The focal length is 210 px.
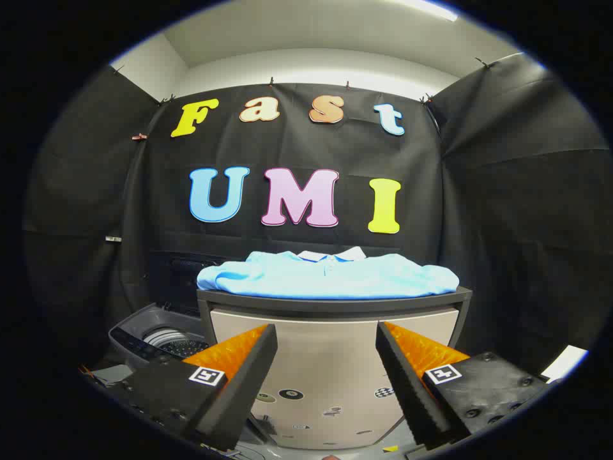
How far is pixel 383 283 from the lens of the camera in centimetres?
26.2

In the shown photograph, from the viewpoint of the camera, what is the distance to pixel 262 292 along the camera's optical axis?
0.824 ft

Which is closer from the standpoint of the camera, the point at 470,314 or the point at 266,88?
the point at 470,314

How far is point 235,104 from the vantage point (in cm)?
97.7

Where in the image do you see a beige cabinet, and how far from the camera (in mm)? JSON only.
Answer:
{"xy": [329, 358], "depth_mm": 243}

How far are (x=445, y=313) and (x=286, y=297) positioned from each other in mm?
224

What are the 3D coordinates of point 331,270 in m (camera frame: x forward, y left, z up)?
(0.357, -0.042, -0.081)

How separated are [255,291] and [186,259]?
0.451 metres

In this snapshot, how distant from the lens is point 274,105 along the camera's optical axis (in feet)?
3.220

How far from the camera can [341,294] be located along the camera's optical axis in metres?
0.252

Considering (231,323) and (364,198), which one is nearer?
(231,323)

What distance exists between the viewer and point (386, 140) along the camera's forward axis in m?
0.951

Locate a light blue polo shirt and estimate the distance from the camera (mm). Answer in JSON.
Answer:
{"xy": [329, 275], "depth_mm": 326}

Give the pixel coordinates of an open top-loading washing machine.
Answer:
[160, 338]

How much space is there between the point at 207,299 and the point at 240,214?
75.1 cm

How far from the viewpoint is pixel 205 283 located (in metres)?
0.254

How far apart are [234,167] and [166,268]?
63.7 cm

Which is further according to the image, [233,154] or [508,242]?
[233,154]

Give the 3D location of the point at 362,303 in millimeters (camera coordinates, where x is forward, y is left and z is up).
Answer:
(241, -69, -105)

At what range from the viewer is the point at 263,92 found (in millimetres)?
986
